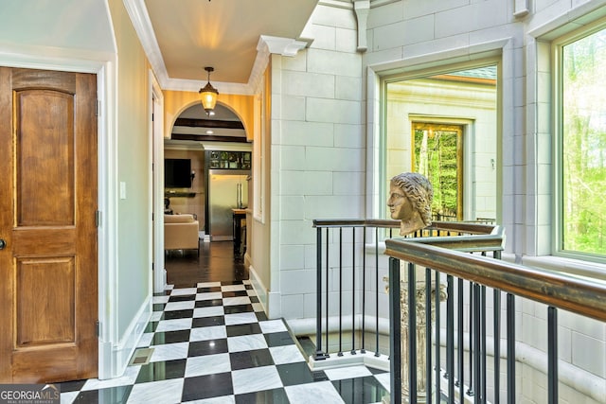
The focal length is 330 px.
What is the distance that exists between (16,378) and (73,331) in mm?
396

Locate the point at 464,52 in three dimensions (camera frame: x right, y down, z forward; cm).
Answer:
(140, -129, 283)

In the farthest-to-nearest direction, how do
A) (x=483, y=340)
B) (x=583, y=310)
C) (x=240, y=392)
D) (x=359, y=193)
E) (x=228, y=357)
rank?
1. (x=359, y=193)
2. (x=228, y=357)
3. (x=240, y=392)
4. (x=483, y=340)
5. (x=583, y=310)

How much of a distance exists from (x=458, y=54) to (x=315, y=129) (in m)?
1.40

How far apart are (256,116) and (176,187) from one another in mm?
6165

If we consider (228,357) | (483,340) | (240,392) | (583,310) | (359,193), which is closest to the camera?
(583,310)

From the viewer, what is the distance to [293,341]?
8.77 feet

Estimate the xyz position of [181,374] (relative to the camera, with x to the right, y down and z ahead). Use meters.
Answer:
(-0.80, 1.14, 2.16)

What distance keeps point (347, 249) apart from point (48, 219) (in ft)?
7.87

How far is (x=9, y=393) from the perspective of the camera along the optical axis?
1.91 meters

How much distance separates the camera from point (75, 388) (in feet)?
6.48

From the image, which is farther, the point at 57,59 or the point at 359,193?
the point at 359,193

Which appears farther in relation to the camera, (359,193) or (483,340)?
(359,193)

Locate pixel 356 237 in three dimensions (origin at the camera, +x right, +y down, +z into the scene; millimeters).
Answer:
(535, 360, 3281)

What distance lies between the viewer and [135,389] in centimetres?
198

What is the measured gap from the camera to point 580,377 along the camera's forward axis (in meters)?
2.23

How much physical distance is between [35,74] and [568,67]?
12.1 feet

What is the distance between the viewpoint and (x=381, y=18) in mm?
3182

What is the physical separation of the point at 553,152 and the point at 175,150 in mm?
9292

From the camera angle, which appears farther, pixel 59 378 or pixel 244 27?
pixel 244 27

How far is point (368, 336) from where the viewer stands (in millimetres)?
3238

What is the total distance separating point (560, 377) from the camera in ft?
7.70

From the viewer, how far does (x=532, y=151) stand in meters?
2.55
